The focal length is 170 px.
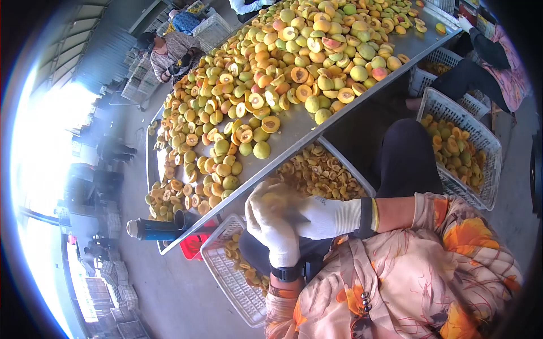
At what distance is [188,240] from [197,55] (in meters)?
1.51

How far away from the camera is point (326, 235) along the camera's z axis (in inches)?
10.99

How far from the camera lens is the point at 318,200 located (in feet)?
0.99

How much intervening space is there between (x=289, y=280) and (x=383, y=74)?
0.64m

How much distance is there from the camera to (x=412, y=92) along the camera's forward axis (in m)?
0.69

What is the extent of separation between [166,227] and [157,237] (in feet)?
0.24

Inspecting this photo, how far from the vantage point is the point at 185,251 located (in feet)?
3.03

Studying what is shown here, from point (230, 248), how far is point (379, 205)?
2.840 feet

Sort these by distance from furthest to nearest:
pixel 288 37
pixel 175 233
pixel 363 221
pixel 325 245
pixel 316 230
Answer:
1. pixel 175 233
2. pixel 288 37
3. pixel 325 245
4. pixel 316 230
5. pixel 363 221

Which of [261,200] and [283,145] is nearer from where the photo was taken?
[261,200]

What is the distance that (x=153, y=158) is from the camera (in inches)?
40.33

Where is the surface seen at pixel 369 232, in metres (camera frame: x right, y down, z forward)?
(0.158, 0.100, 0.263)

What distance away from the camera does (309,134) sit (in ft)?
1.62

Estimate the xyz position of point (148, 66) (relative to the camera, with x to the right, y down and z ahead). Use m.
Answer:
(-2.339, -1.935, 1.957)

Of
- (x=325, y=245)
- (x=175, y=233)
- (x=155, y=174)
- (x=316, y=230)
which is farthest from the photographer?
(x=155, y=174)

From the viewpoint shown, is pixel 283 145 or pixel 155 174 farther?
pixel 155 174

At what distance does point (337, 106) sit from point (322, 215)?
1.273 feet

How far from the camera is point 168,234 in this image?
65.7 cm

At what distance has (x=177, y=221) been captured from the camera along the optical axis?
69.9cm

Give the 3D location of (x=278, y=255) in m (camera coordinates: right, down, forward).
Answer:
(-0.003, 0.148, 0.298)

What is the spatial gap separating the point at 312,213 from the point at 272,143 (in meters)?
0.39

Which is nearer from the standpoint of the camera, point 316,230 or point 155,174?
point 316,230

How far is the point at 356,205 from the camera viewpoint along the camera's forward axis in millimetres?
286
